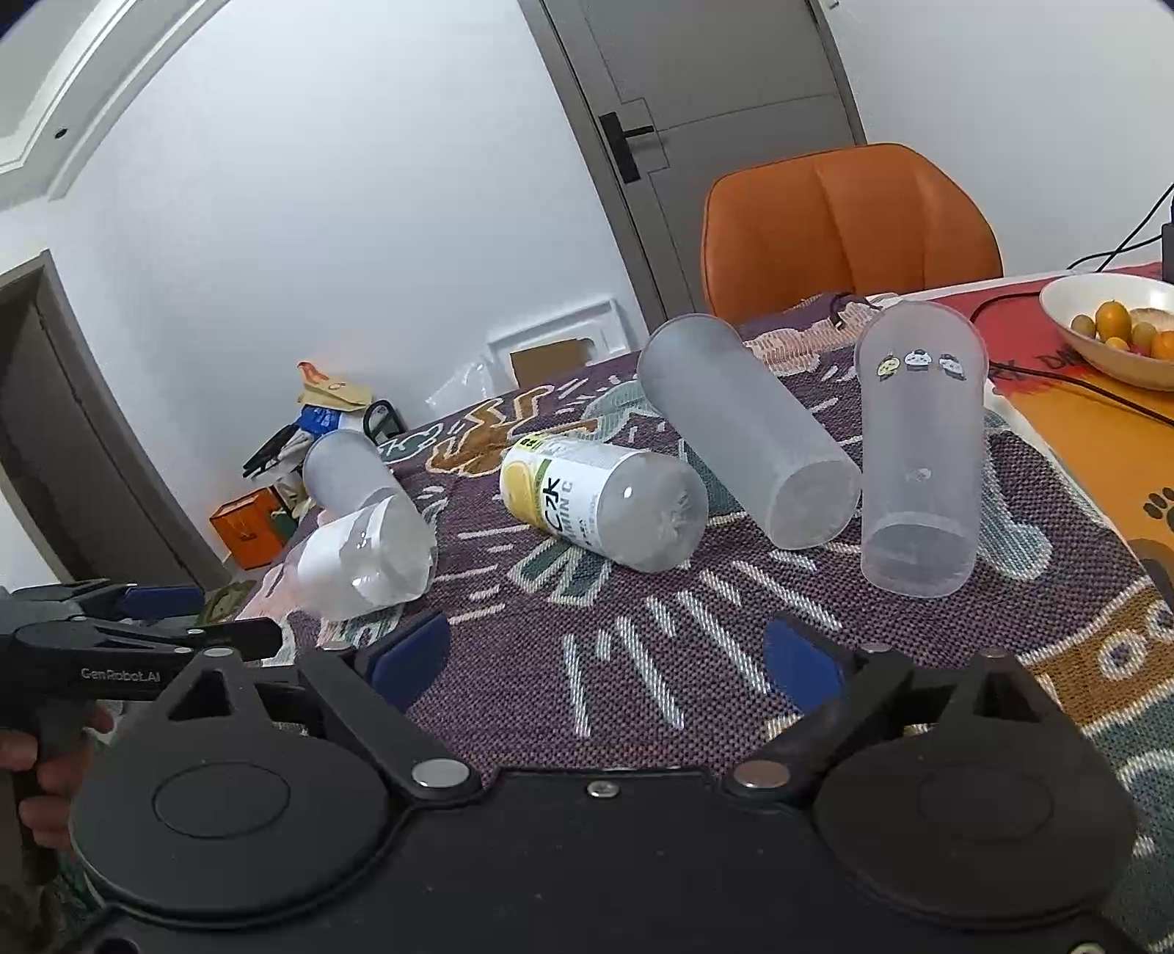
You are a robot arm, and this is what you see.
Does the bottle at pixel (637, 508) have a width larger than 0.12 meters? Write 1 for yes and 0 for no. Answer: 0
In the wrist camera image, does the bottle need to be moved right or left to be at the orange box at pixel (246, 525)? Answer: left
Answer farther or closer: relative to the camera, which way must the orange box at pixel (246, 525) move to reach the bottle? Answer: closer
